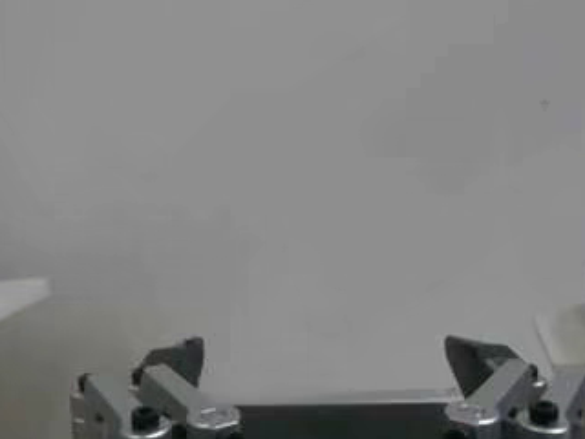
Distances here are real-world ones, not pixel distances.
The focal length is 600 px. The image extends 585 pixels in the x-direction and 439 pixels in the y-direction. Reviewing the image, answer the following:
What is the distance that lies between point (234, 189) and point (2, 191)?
321mm

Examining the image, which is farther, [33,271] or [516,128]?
[33,271]

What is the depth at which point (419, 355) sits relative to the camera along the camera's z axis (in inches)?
28.45

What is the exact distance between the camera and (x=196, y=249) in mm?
755

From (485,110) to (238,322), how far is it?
38.9cm

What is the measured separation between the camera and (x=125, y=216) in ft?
2.514

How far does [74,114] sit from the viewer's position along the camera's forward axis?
758 millimetres

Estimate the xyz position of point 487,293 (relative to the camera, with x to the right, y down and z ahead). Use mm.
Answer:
(225, 85, 694)

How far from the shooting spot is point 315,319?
74.0 cm

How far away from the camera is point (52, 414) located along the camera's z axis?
0.836m

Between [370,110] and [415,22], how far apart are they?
0.108 meters

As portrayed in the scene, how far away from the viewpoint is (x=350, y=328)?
2.406 ft

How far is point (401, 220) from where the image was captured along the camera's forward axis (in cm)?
69.9

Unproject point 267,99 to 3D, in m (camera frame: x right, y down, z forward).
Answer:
(-0.029, -0.141, 0.705)

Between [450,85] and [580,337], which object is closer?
[580,337]

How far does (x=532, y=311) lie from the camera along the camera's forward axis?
68.7 cm

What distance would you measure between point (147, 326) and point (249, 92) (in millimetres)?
330

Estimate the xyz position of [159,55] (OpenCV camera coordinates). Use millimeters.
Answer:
(-160, -198, 722)

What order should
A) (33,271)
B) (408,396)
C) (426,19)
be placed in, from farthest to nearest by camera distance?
(33,271), (408,396), (426,19)

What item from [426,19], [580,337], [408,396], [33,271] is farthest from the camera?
[33,271]

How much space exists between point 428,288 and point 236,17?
0.388 meters

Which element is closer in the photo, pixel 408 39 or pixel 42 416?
pixel 408 39

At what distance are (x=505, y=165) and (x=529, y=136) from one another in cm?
4.0
